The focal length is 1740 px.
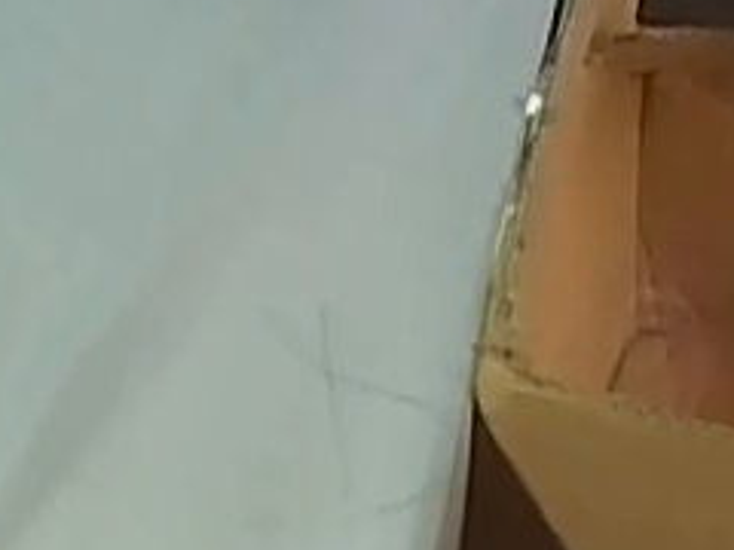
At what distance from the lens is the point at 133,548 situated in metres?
0.508

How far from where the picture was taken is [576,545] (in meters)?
0.547

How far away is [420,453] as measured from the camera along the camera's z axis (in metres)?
0.510

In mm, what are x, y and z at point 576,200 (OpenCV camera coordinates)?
(124, -45, 1038)

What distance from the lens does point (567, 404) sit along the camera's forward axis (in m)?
0.511

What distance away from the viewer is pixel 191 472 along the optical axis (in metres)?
0.524

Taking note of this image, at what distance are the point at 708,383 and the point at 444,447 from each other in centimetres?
66.2

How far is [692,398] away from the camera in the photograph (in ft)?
3.759

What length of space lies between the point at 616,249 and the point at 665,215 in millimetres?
37

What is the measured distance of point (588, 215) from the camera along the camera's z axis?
104.7cm

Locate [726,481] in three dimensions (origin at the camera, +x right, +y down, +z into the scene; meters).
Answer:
(0.104, 0.060, 0.507)

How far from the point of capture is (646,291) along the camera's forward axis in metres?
1.110

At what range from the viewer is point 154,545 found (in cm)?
50.7

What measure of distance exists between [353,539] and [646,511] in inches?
3.63

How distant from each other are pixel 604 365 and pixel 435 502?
24.66 inches

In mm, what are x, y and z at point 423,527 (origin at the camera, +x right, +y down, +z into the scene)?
(16, 72, 497)
